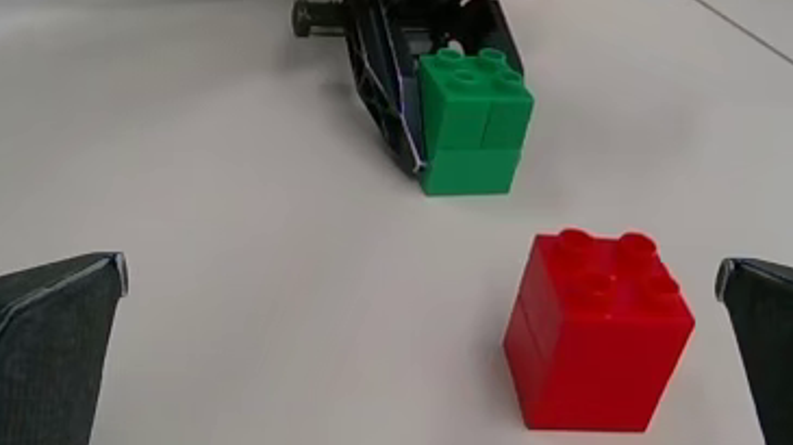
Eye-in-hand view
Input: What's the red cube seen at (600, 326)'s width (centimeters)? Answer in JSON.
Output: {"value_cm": 4.6}
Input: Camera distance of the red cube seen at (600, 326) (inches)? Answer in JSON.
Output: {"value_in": 7.4}
